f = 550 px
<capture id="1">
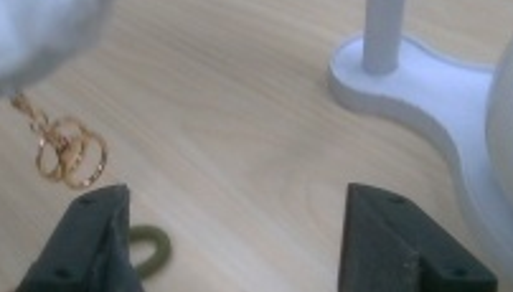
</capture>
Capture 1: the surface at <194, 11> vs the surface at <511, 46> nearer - The surface at <511, 46>.
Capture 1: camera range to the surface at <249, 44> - 38 centimetres.
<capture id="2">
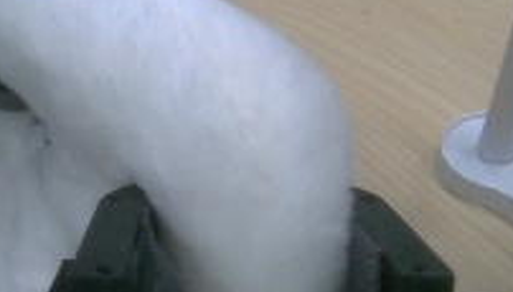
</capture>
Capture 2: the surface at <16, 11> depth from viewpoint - 10 centimetres.
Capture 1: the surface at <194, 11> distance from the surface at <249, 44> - 6 centimetres.
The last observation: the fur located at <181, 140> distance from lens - 9 centimetres.
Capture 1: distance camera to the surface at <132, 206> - 29 centimetres.
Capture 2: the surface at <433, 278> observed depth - 7 centimetres.
